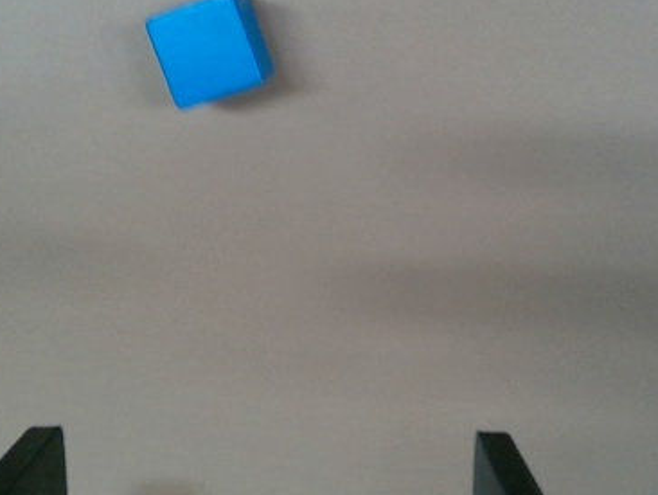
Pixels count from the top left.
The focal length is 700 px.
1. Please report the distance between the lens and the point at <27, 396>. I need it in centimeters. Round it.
Around 48 centimeters.
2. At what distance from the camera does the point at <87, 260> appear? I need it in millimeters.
440 millimeters or so.
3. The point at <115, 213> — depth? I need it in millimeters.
The point at <115, 213> sits about 429 millimeters away.
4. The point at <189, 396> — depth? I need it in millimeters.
469 millimeters from the camera.
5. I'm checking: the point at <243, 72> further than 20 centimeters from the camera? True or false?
true
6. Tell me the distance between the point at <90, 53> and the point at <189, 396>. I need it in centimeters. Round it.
They're about 23 centimeters apart.
